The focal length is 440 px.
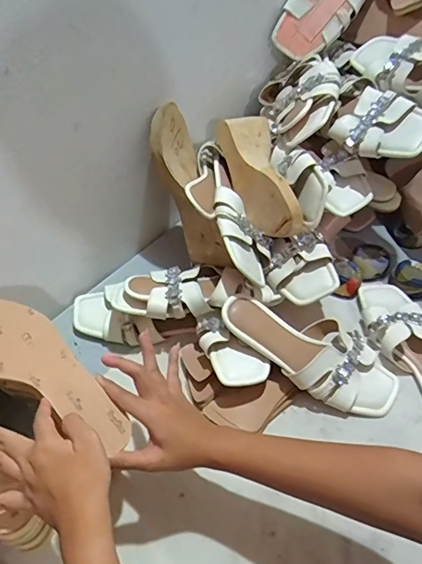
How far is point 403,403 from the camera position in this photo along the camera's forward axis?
562 millimetres

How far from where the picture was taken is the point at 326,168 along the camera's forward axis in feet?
2.09

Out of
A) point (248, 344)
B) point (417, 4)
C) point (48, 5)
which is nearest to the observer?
point (48, 5)

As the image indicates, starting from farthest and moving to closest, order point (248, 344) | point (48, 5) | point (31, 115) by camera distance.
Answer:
point (248, 344)
point (31, 115)
point (48, 5)

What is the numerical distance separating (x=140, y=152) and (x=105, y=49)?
6.20 inches

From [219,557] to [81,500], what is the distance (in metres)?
0.21

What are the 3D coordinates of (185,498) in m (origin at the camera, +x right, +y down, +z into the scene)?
(-0.029, 0.251, 0.513)

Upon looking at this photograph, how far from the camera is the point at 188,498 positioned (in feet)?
1.68

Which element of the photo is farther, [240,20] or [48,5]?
[240,20]

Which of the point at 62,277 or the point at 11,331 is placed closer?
the point at 11,331

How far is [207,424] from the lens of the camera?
1.443ft

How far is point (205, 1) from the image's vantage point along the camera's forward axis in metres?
0.56

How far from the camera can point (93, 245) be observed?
667 mm

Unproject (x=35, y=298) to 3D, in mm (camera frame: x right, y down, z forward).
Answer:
(-253, 24, 638)

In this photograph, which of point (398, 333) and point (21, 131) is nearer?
point (21, 131)

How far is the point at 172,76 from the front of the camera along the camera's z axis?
0.58 meters

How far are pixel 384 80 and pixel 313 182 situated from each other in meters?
0.18

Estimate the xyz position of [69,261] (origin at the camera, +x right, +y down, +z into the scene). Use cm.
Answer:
(-20.8, -3.1, 65.0)

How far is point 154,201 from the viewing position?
2.343 feet

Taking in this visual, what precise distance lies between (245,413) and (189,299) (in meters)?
0.16

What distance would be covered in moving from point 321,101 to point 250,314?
0.31 meters

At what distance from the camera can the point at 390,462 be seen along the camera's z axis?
0.36 meters

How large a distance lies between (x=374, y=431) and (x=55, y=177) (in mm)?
500
